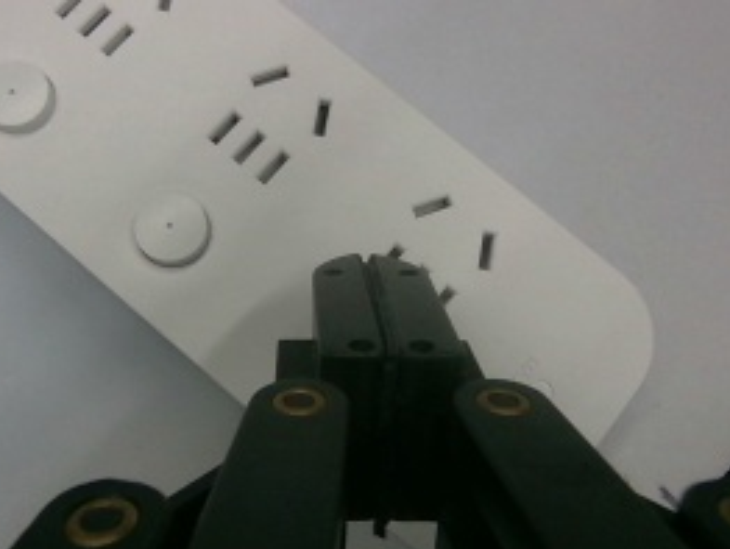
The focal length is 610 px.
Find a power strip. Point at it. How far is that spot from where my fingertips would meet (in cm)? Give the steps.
Where the fingertips would meet: at (377, 345), depth ≈ 11.2 cm
Power strip: at (193, 179), depth ≈ 12.0 cm
Forward = object depth - fingertip depth = 12.0 - 11.2 = 0.8 cm
Right of the fingertips ≈ -3.6 cm
Down from the fingertips ≈ -3.3 cm
Distance = sqrt(forward^2 + right^2 + down^2) = sqrt(0.8^2 + (-3.6)^2 + (-3.3)^2) = 4.9 cm
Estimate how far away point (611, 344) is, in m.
0.117
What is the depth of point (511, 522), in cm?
6.2
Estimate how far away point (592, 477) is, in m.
0.064
